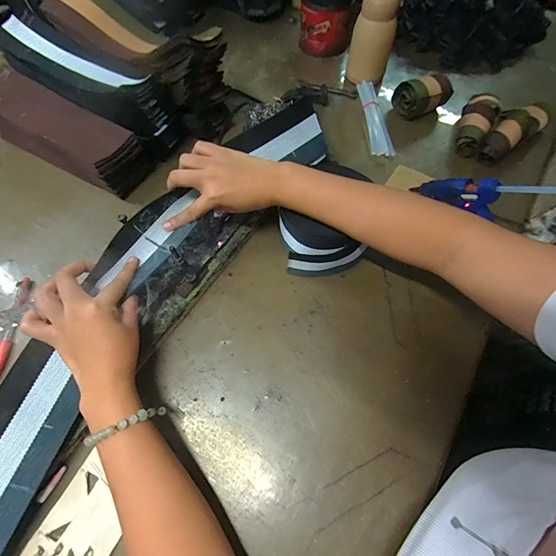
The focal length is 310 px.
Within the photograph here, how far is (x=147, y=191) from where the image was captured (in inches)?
19.68

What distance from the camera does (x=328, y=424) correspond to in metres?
0.352

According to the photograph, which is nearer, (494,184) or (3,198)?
(494,184)

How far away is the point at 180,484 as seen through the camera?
0.286m

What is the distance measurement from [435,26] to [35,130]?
760 millimetres

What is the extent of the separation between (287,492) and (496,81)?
784mm

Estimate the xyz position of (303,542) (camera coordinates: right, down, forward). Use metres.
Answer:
(0.025, 0.260, 0.307)

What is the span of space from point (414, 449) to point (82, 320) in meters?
0.366

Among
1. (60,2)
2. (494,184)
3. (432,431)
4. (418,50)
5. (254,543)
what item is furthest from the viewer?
(418,50)

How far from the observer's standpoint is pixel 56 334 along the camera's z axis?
0.308 m

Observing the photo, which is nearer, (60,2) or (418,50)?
(60,2)

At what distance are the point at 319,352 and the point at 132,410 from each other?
21.4 cm

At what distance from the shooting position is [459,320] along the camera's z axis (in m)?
0.399

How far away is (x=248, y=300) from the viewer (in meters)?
0.419

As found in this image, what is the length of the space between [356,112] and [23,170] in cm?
59.0

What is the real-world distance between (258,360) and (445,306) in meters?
0.254

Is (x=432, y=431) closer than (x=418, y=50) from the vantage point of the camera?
Yes

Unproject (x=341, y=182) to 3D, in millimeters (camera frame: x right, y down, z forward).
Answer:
(70, -106, 346)

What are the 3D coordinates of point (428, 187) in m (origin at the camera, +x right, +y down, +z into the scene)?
(0.217, -0.130, 0.450)

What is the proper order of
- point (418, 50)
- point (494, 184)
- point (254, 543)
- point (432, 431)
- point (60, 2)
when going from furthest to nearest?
point (418, 50) → point (60, 2) → point (494, 184) → point (432, 431) → point (254, 543)

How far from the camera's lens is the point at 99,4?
19.86 inches

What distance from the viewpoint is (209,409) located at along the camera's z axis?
14.12 inches

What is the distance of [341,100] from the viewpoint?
0.591 m
